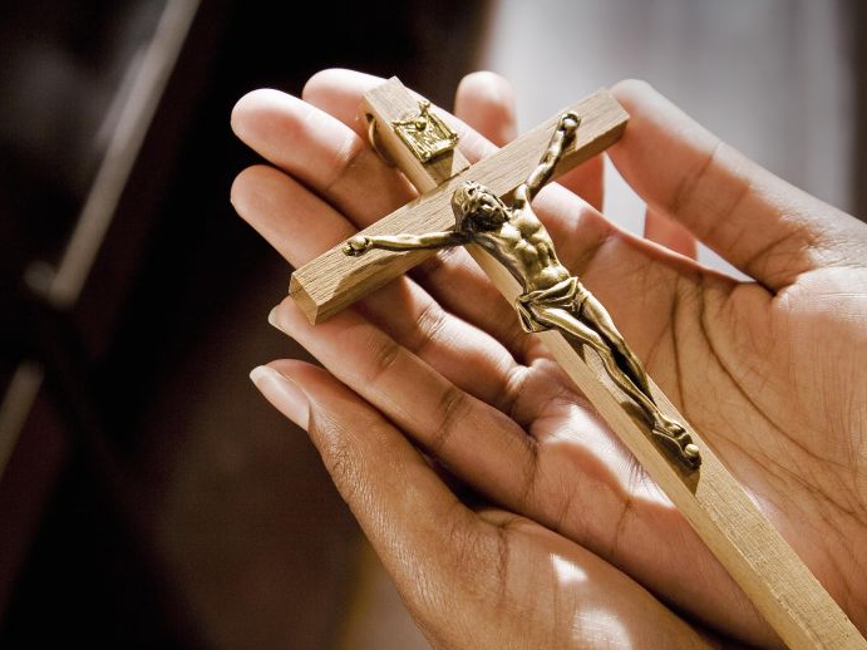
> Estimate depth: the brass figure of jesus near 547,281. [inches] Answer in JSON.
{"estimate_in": 11.8}
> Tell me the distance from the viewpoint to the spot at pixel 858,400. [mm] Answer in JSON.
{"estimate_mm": 305}
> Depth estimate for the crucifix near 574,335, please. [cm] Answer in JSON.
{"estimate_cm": 29.8}
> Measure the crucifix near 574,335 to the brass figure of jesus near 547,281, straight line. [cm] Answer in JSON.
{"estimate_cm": 1.4}
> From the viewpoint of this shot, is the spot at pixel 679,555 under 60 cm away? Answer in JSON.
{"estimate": true}
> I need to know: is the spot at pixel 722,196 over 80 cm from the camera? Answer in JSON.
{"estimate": false}
